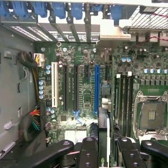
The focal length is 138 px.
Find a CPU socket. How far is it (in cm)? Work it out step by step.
Location: (152, 116)
Edge pixels: (152, 95), (152, 134)
Apparent size = 134 - 95 = 39 px
Actual size ≈ 8.0 cm
Depth = focal length · actual size / apparent size = 138 · 8.0 / 39 = 28.3 cm
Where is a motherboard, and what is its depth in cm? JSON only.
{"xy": [86, 94], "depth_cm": 27.6}
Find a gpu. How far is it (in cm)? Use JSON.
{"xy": [103, 138], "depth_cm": 12.8}
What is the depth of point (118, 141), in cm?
10.4
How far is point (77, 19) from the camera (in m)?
0.15
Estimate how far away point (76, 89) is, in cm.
27.1
